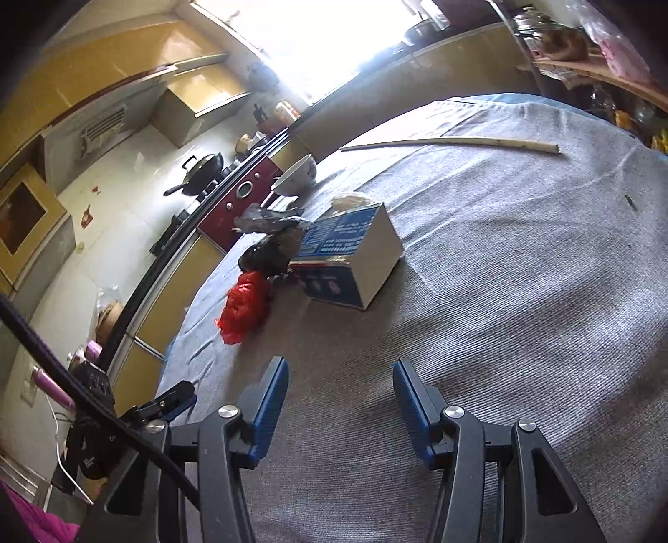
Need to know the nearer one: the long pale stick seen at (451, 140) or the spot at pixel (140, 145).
long pale stick seen at (451, 140)
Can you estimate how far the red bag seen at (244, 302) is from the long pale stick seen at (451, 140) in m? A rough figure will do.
0.30
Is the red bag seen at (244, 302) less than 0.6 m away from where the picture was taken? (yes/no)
yes
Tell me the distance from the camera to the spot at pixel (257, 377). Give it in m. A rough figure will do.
0.22
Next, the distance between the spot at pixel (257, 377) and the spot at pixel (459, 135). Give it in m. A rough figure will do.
0.35
